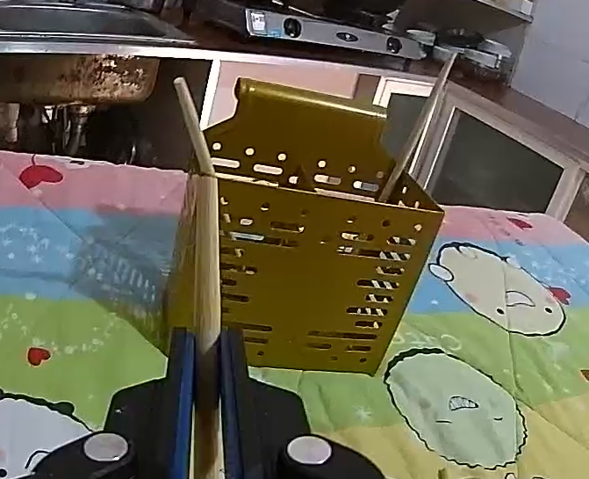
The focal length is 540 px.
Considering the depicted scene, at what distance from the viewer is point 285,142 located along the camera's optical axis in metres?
0.360

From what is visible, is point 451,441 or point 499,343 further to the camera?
point 499,343

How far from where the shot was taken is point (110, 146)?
1515 mm

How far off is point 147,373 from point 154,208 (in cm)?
19.1

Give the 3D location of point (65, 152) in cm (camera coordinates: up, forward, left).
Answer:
(24.2, 140.5, 63.5)

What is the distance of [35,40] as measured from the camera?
897 mm

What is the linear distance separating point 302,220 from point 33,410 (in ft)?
0.607

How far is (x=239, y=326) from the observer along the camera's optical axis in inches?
13.27

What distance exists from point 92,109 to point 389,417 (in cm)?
131.5

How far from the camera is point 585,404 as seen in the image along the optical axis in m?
0.397

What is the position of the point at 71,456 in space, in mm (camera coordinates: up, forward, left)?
(-33, 72, 32)

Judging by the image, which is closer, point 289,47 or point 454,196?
point 289,47

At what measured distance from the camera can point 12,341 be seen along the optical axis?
29.8cm

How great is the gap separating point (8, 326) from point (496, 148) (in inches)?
63.85

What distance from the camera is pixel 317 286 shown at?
1.087 ft

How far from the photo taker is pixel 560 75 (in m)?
1.949

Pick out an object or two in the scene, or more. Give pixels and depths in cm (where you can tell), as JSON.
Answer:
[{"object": "yellow perforated utensil basket", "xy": [320, 267], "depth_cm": 32.4}, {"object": "steel sink", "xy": [66, 21]}, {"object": "wooden chopstick", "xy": [204, 443]}]

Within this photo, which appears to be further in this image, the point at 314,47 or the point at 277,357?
the point at 314,47
